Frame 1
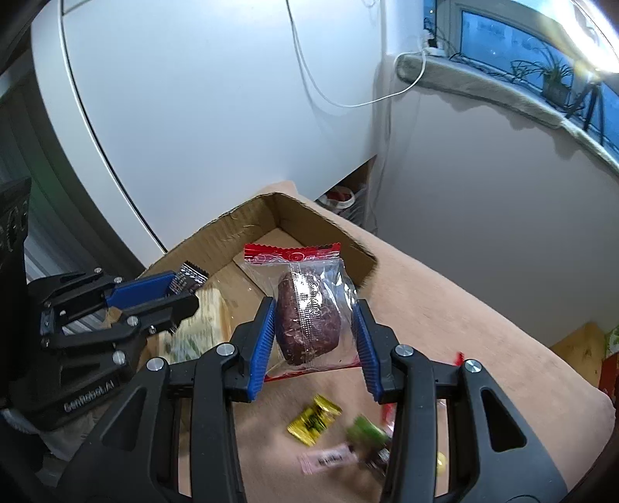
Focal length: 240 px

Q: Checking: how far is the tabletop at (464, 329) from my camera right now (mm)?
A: 210 millimeters
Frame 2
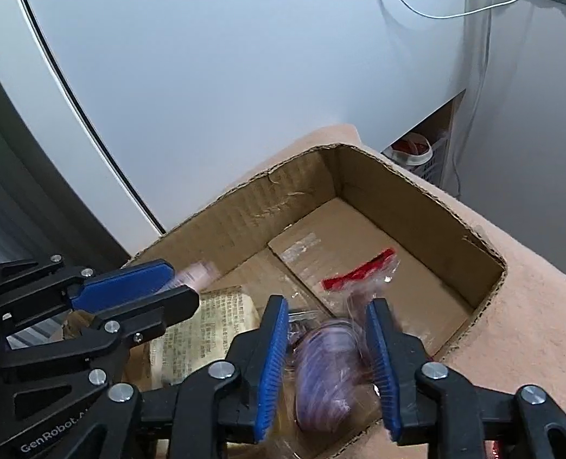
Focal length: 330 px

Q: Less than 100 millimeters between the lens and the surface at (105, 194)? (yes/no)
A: No
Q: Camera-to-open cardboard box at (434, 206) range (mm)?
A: 197 millimeters
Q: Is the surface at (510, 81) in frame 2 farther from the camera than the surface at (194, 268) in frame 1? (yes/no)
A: Yes
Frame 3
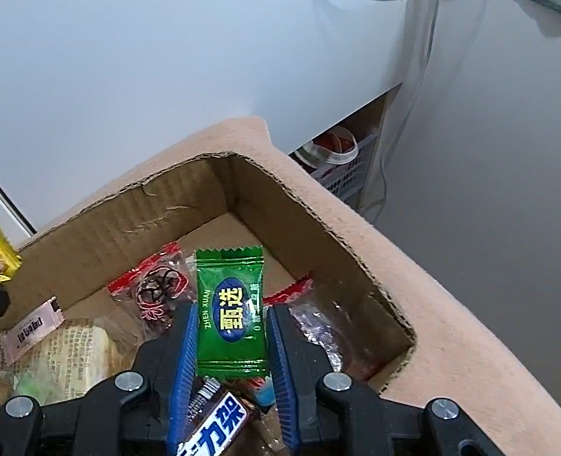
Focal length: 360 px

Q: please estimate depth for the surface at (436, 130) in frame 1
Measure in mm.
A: 498 millimeters
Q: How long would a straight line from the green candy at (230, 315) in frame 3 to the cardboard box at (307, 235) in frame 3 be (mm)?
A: 92 millimeters
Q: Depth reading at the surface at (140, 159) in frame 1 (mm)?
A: 224 millimeters
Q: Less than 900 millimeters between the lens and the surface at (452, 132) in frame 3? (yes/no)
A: Yes
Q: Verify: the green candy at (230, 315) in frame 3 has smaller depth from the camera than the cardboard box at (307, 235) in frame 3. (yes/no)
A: Yes
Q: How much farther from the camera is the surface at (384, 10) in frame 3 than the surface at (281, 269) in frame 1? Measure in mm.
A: 309 millimeters
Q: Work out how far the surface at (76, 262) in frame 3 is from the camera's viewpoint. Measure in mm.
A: 203 millimeters
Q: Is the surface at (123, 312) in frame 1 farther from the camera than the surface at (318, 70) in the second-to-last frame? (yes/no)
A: No
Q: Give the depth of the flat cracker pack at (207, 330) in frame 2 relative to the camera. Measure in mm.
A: 196 millimeters
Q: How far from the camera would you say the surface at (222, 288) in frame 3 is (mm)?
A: 123 millimeters
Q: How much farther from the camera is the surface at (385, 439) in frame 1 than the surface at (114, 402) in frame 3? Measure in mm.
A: 74 millimeters
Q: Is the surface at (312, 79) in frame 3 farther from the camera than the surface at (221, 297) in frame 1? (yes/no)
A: Yes
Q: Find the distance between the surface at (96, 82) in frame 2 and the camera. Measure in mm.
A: 209 millimeters
